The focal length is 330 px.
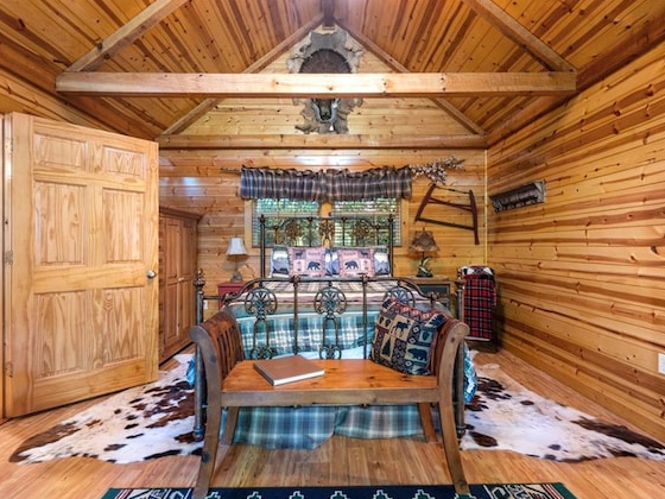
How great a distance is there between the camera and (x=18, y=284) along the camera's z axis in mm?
2332

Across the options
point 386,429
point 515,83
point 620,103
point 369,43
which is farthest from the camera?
point 369,43

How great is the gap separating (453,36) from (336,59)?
161 centimetres

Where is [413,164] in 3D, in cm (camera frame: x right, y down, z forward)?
(115, -120, 463)

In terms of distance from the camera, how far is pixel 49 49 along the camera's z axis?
8.41 feet

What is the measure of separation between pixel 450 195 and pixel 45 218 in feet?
14.5

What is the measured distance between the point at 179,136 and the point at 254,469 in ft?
13.6

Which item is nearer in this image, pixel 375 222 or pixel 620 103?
pixel 620 103

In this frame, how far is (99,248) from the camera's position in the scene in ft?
8.73

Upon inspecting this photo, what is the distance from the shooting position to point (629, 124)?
7.65 feet

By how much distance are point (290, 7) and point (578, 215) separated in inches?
147

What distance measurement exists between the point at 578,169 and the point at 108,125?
184 inches

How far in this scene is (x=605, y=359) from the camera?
2513 mm

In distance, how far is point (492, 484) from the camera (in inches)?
65.2

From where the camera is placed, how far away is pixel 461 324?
163 cm

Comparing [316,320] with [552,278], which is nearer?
[316,320]

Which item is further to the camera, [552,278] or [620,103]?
[552,278]

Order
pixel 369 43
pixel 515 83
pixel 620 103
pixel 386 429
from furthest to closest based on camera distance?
pixel 369 43 → pixel 515 83 → pixel 620 103 → pixel 386 429

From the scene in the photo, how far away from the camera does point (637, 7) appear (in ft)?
7.01

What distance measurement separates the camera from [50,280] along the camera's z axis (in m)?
2.45

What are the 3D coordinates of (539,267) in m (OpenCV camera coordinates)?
(2.09, 0.19, 3.32)

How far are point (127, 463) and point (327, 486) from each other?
112 cm

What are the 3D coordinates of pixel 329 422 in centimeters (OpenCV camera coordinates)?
(-2, 108, 205)
